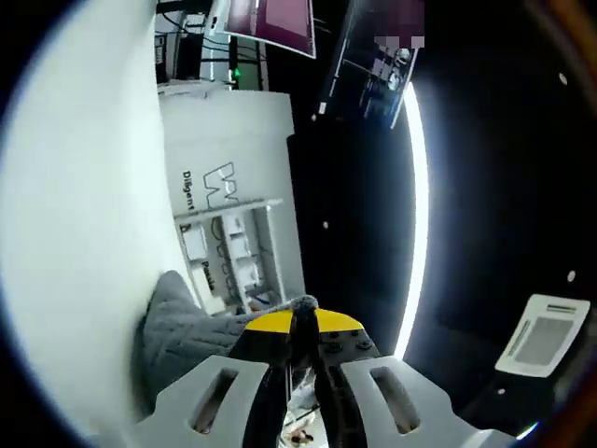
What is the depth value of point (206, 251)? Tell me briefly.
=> It's 2.26 m away.
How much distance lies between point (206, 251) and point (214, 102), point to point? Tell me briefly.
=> It's about 2.00 m.
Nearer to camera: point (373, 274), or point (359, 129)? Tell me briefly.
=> Going with point (359, 129).
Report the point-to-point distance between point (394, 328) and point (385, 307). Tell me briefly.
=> Around 0.40 m, point to point.
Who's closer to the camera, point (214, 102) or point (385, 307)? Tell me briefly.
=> The closer one is point (214, 102).
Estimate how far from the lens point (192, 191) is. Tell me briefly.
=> Estimated at 2.40 m.
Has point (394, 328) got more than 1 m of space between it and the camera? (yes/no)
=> yes
